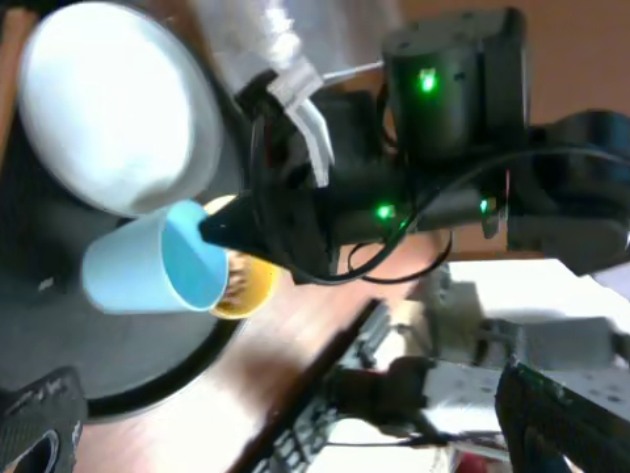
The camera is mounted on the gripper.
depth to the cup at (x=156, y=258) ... 26.9 cm
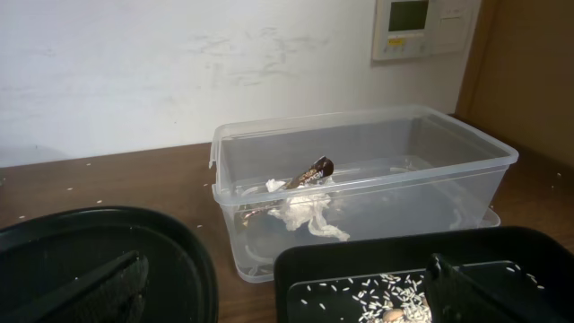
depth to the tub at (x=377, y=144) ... 48.3 cm
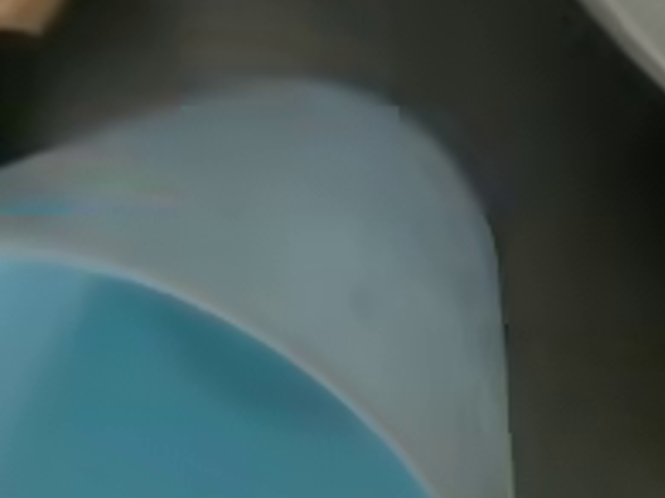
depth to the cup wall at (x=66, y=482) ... 14.6 cm
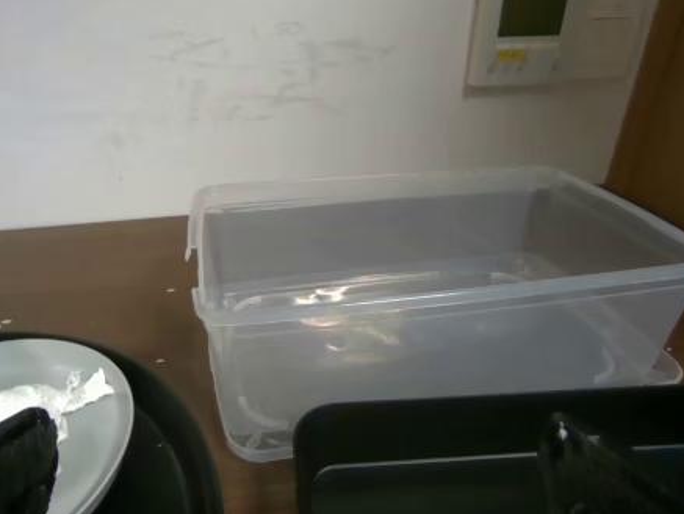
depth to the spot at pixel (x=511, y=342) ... 32.6 cm
